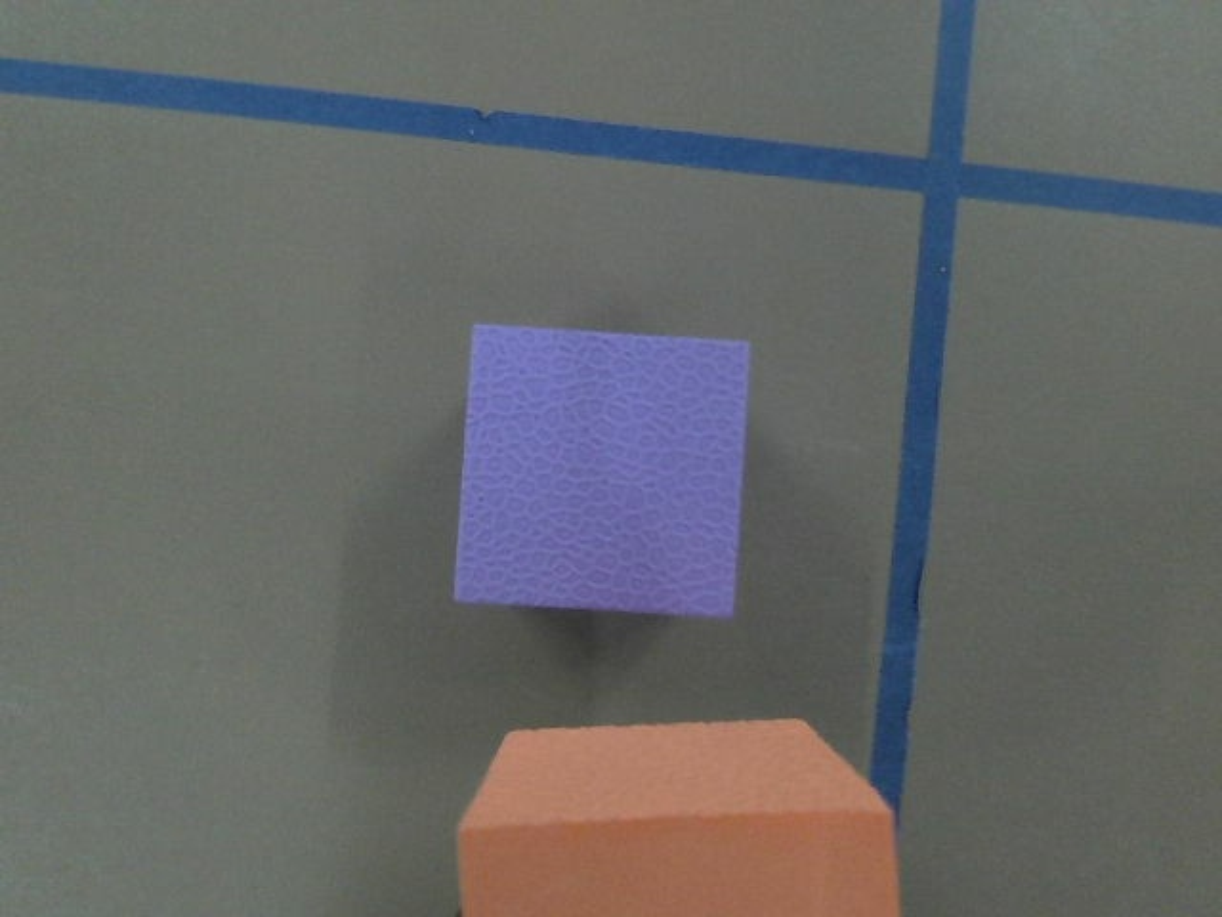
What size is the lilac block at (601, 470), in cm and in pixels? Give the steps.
Physical size ~ 5.9 cm
Edges: (465, 462), (739, 480)
Apparent size = sqrt((739 - 465)**2 + (480 - 462)**2) = 275 px
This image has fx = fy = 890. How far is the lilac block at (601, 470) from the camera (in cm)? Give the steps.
Distance = focal length * physical size / apparent size = 890 * 5.9 / 275 = 19.1 cm
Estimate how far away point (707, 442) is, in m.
0.190
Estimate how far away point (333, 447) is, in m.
0.251
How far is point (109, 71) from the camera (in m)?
0.252
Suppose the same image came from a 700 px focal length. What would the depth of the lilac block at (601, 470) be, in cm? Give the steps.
Distance = focal length * physical size / apparent size = 700 * 5.9 / 275 = 15.0 cm
